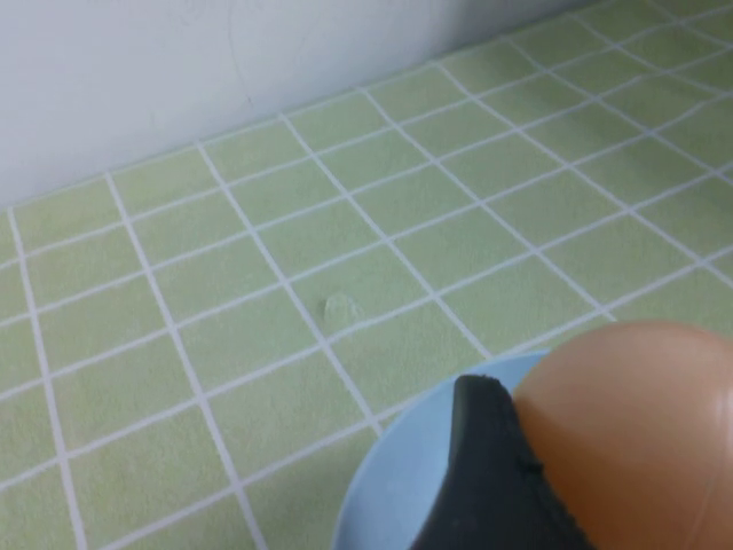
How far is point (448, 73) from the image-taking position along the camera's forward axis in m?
0.479

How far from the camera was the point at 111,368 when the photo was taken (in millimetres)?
301

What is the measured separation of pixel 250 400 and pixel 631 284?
0.558 feet

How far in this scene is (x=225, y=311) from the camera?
321mm

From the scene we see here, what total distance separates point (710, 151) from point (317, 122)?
229 millimetres

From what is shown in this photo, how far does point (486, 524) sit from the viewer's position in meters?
0.068

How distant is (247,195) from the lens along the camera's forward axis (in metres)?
0.394

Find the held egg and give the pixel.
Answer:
(641, 430)

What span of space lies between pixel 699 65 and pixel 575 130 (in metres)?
0.111

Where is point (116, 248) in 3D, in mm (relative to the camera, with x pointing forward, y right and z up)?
(369, -133, 18)

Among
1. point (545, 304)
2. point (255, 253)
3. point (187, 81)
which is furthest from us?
point (187, 81)

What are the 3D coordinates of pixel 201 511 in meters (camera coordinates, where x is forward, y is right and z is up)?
(0.243, -0.058, -0.080)

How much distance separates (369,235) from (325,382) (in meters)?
0.097

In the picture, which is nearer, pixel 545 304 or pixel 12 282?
pixel 545 304

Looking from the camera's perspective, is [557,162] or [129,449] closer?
[129,449]

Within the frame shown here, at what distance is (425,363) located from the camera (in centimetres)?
28.3

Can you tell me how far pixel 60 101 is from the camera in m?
0.373

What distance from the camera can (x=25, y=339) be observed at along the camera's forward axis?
32.2 cm
